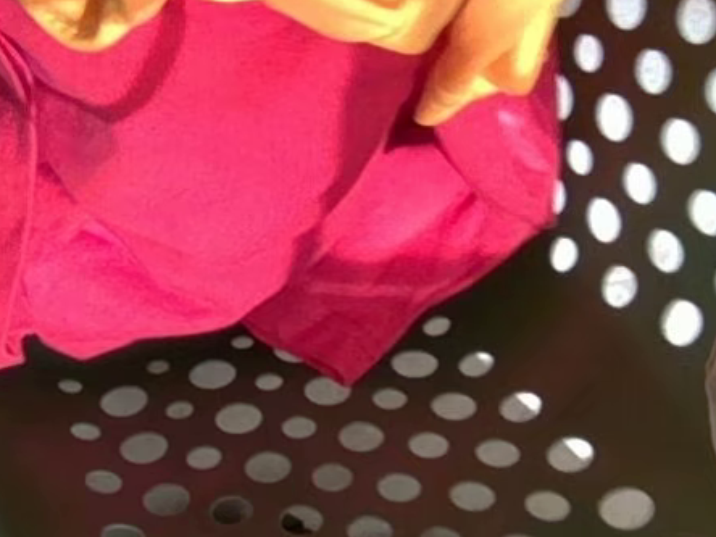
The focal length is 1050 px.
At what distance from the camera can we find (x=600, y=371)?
0.347 meters

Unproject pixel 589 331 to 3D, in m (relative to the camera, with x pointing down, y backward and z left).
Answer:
(0.021, -0.355, -0.074)

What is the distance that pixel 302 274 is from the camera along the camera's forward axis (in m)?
0.347

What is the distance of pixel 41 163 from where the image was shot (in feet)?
0.934

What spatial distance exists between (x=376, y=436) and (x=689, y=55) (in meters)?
0.149

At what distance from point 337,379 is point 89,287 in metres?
0.092

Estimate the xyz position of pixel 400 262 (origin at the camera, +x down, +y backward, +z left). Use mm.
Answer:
(-2, -354, -13)

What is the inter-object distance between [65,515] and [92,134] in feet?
0.411

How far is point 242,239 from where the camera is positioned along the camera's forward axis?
0.301 m

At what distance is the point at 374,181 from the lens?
34.5cm

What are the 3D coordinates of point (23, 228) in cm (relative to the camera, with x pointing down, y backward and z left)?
(-1.1, -28.8, 9.4)

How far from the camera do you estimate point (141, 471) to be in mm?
343

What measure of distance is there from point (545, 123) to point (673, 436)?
3.99 inches

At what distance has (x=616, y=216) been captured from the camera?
0.340 meters

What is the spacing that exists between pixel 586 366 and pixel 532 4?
133mm

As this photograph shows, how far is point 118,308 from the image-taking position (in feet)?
1.062

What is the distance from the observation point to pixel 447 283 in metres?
0.364

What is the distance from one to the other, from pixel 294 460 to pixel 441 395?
0.186 feet
